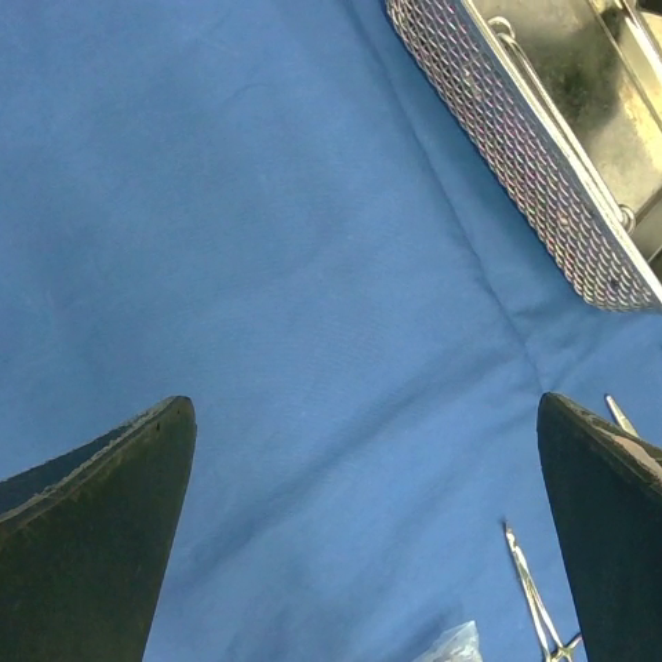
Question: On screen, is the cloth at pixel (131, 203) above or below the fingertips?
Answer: Above

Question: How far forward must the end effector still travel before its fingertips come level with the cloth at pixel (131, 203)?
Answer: 13.9 cm

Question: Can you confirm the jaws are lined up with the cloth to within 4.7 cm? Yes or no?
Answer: No

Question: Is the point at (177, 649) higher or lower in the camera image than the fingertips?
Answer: Lower

